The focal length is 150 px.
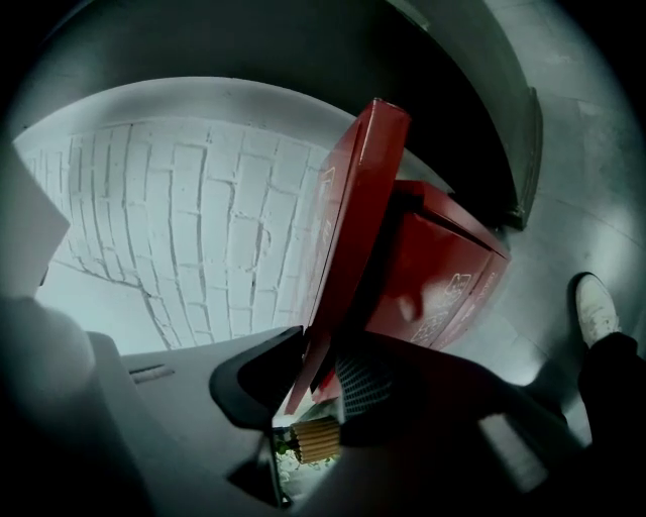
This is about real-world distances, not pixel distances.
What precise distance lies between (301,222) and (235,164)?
0.18 meters

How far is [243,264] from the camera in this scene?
1.110 feet

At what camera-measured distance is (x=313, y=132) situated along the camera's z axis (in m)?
0.24

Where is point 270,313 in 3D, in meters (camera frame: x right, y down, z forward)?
(-0.169, 0.179, 0.443)

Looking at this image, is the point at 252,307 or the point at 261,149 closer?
the point at 261,149

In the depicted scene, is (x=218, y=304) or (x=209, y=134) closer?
(x=209, y=134)

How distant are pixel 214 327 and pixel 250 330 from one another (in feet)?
0.41

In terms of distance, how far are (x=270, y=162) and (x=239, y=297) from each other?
0.34m

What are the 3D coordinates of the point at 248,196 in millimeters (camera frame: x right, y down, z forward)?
(-148, -117, 270)

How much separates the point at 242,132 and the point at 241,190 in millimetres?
107

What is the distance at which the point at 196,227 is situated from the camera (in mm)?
266

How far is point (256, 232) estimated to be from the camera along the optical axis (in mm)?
312

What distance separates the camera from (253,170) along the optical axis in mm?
248

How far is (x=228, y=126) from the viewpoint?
0.19m

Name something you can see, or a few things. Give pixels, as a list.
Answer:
- lid (349,222)

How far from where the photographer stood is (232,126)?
7.71 inches

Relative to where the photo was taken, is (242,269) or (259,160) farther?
(242,269)

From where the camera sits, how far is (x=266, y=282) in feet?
1.25
